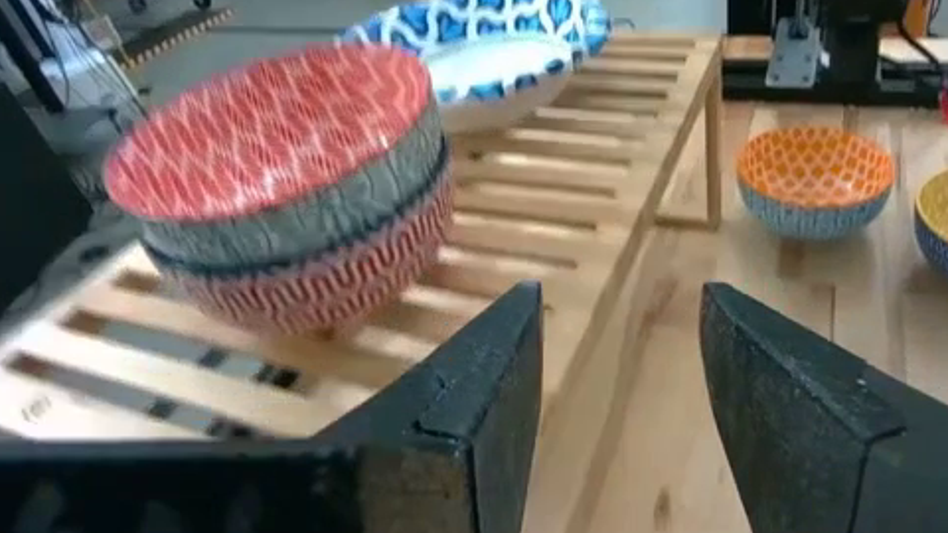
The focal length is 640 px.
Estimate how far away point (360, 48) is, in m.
0.284
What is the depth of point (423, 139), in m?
0.236
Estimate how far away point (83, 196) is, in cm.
233.3
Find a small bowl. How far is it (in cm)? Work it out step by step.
Location: (307, 293)
Opposite edges: (195, 303), (447, 230)
Size in the image = sqrt((447 - 195)^2 + (303 - 230)^2) = 262 px
Actual size: about 9.5 cm
Depth = focal length * actual size / size in the image = 640 * 9.5 / 262 = 23.2 cm
